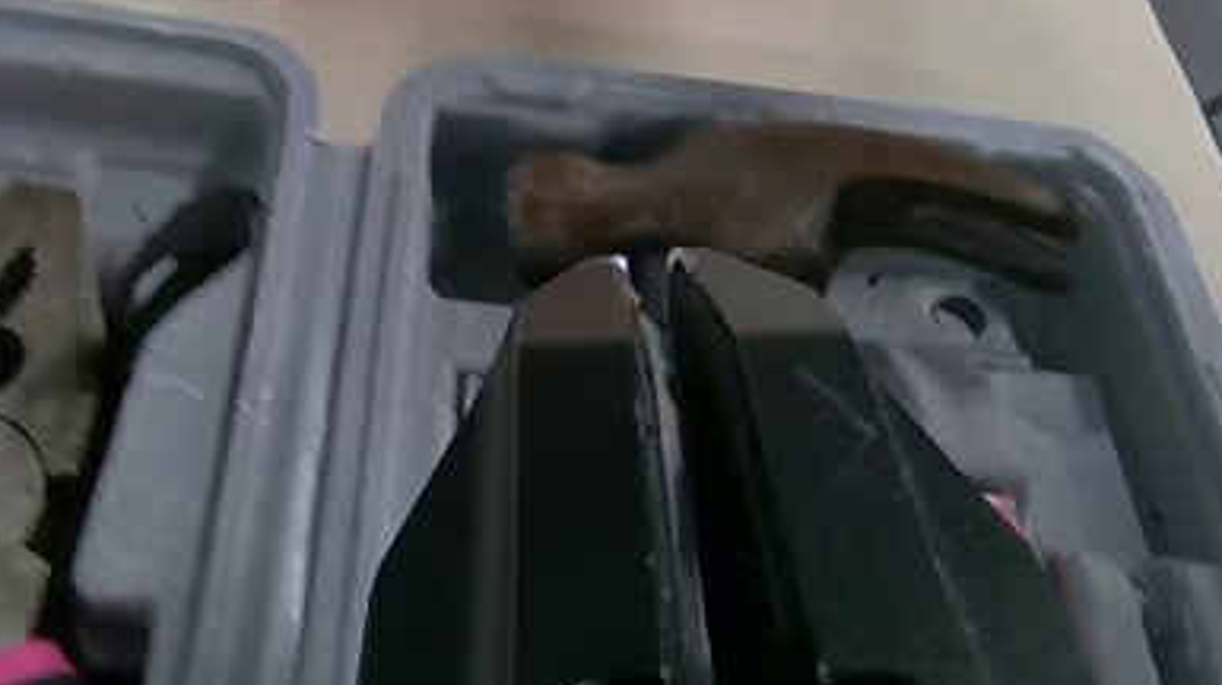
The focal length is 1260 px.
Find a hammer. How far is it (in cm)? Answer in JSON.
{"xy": [776, 195], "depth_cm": 16.4}
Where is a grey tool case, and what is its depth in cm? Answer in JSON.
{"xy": [296, 401], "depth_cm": 14.6}
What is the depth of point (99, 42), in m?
0.181
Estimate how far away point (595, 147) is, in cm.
18.3
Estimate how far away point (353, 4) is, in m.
0.220
